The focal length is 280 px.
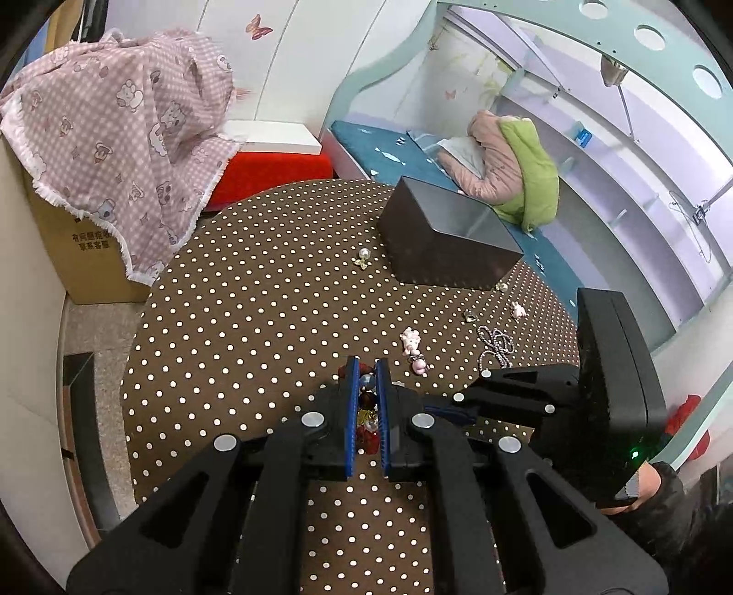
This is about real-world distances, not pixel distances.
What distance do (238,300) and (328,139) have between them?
1392mm

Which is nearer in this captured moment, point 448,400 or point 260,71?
point 448,400

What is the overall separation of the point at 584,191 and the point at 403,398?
1.830m

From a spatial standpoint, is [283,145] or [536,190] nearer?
[283,145]

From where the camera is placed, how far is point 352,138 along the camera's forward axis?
48.46 inches

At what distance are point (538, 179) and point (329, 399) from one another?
1.506m

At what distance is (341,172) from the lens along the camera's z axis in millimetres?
1249

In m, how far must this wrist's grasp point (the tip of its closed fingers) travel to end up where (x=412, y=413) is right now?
0.049

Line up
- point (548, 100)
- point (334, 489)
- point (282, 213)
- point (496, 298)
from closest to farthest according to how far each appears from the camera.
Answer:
1. point (334, 489)
2. point (282, 213)
3. point (496, 298)
4. point (548, 100)

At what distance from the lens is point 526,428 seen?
0.709 feet

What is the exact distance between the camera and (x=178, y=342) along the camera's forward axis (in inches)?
6.11

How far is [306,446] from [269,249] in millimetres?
200

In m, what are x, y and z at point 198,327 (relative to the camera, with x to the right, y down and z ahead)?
(-0.116, 0.023, 0.168)

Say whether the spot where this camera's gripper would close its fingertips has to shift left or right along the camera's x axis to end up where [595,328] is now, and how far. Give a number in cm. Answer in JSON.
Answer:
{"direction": "right", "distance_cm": 9.3}

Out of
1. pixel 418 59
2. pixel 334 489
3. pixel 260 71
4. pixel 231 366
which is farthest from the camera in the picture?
pixel 418 59

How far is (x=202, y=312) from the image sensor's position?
0.176 metres

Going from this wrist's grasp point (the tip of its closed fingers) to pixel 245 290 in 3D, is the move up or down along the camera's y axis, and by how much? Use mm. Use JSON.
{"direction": "up", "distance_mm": 38}

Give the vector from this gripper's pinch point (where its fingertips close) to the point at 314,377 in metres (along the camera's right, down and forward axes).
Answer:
(-0.035, 0.021, 0.052)

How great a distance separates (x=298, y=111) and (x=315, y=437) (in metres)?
1.547

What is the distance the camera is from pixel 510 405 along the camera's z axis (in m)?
0.150

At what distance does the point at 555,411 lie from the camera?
0.129 metres

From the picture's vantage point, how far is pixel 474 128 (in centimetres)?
127.8

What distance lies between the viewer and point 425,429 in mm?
74

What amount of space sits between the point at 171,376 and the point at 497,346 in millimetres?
290

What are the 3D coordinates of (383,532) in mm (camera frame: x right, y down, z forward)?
(10, 147, 127)

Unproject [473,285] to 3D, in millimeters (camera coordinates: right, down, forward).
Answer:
(124, -11, 311)
